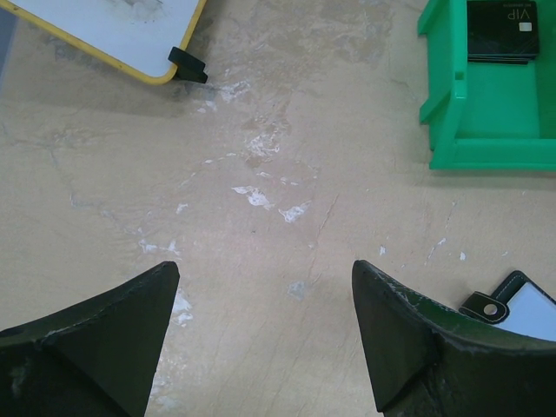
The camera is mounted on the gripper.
**Could you estimate how far the spot at pixel column 465, row 311 is from the camera? Reply in plain English.**
Around 28.6 centimeters.

**The spot at pixel column 135, row 310 from the spot at pixel column 49, row 98, distance? Reply in plain English.**
About 34.7 centimeters apart.

**The spot at pixel column 135, row 310 or the spot at pixel column 176, row 372, farther from camera? Reply in plain English.**
I'd go with the spot at pixel column 176, row 372.

**Any idea how far the spot at pixel column 393, row 305 is from the spot at pixel column 298, row 278? Reply in plain English.**
That's roughly 21.6 centimeters.

**For this image, determine the depth of the spot at pixel column 298, row 278. Reply in plain English.**
30.8 centimeters.

